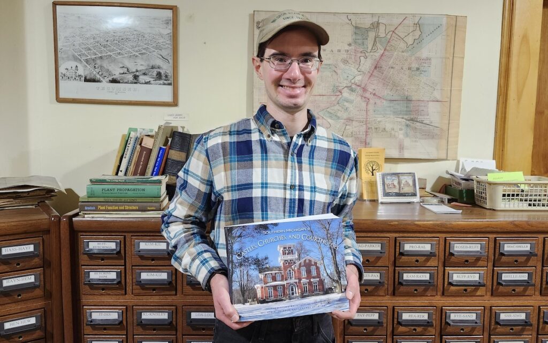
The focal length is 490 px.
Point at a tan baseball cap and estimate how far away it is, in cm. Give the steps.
Position in the image: (287, 21)
Opposite edges: (257, 24), (326, 31)
Size in pixels = sqrt((326 - 257)^2 + (31 - 24)^2) = 69 px
Actual size: about 16.4 cm
Distance = focal length * actual size / size in pixels = 490 * 16.4 / 69 = 116.5 cm
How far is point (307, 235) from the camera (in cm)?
111.4
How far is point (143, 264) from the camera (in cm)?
182.1
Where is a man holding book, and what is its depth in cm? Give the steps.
Position in the image: (268, 182)
Opposite edges: (241, 341), (295, 13)
Size in pixels = sqrt((295 - 241)^2 + (341 - 13)^2) = 332 px
Actual size: about 83.2 cm
Distance = focal length * actual size / size in pixels = 490 * 83.2 / 332 = 122.8 cm
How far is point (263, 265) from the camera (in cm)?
109.4
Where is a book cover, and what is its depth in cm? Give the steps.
Position in the image: (287, 267)
Opposite edges: (229, 275), (344, 259)
Size in pixels = sqrt((344 - 229)^2 + (275 - 259)^2) = 116 px
Actual size: about 26.0 cm
Distance = focal length * actual size / size in pixels = 490 * 26.0 / 116 = 109.8 cm
